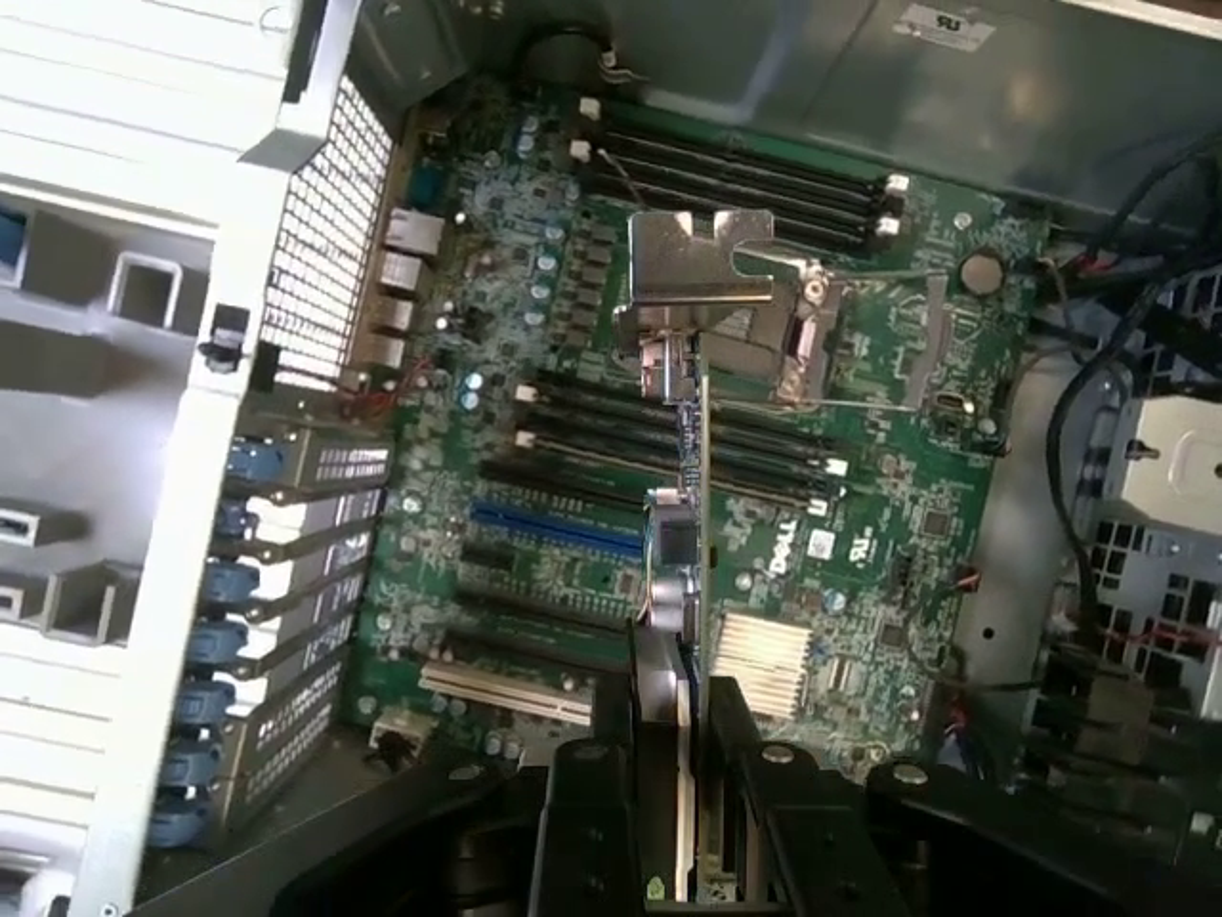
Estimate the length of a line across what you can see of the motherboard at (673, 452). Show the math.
Physical span ≈ 28.6 cm
Endpoints: (398, 401), (982, 510)
Apparent span = √((982 − 398)² + (510 − 401)²) = 594 px
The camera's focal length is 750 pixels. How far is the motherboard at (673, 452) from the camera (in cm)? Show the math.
Depth = focal length × physical span / apparent span = 750 × 28.6 / 594 = 36.1 cm
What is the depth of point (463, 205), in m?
0.358
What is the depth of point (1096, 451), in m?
0.376
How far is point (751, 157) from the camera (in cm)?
35.4
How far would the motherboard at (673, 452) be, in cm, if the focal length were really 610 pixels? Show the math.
Depth = focal length × physical span / apparent span = 610 × 28.6 / 594 = 29.4 cm
